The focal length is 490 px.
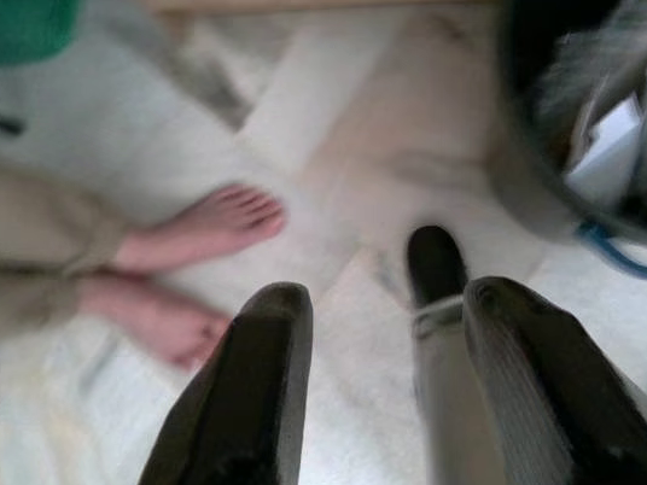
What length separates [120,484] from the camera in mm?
704

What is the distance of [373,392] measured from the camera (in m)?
0.62

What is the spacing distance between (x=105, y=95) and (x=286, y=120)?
0.34 m

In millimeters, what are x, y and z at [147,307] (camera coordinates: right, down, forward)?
(-229, 85, 655)

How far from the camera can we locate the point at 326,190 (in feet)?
2.21

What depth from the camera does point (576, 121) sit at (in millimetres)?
351

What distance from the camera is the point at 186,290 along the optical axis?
2.296ft

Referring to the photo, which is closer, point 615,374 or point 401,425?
point 615,374

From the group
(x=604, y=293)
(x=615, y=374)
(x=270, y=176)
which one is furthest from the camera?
(x=270, y=176)

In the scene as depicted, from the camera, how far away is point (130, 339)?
2.356 feet

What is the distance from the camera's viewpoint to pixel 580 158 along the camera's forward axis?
34.0 centimetres

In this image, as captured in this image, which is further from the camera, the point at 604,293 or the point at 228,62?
the point at 228,62

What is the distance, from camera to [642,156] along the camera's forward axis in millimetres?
377

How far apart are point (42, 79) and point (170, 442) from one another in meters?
0.98

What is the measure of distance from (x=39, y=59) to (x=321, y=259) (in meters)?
0.64

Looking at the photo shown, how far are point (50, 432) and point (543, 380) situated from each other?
0.84 meters

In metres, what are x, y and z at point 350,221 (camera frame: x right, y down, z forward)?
(0.038, -0.028, 0.660)

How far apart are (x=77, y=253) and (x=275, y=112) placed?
0.32 m

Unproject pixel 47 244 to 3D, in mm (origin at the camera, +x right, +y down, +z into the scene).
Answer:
(-285, 2, 527)

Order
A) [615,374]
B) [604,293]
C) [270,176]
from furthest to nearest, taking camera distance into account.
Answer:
[270,176] → [604,293] → [615,374]

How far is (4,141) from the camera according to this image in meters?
0.89

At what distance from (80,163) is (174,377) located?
0.40 meters
